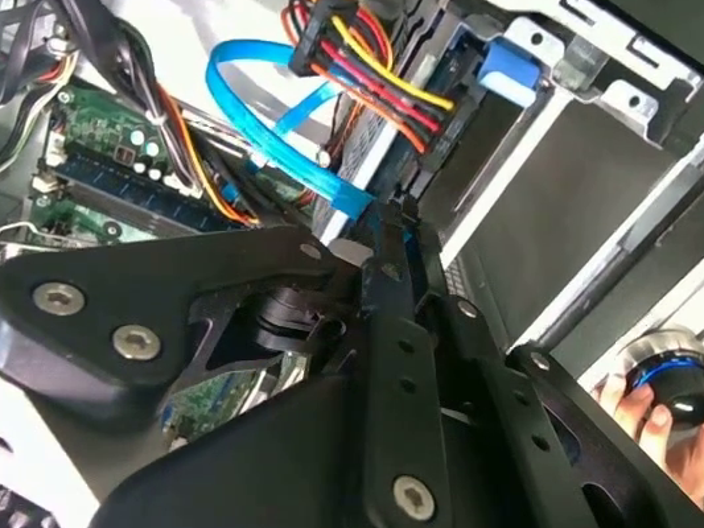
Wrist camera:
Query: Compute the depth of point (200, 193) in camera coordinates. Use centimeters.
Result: around 30.0 cm
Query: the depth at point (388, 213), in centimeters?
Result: around 14.7 cm
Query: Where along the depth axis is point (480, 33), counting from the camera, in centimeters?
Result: around 14.5 cm
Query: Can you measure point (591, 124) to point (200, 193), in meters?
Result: around 0.207 m
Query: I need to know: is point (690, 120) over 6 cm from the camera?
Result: yes
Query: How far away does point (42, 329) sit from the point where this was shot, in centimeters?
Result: around 6.4 cm
